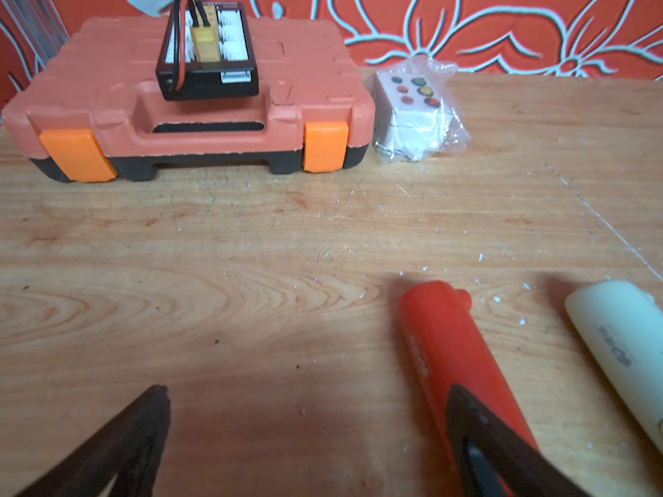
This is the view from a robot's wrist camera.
Prompt: Report the horizontal and vertical correction that brings the gripper in line with the orange case seen at column 187, row 129. Measure in cm.
Response: Just 9.3 centimeters left and 6.2 centimeters up.

Prompt: Give the along-axis distance from the fingertip plane to the orange case seen at column 187, row 129. Measure in cm.
Response: 17.1 centimeters ahead.

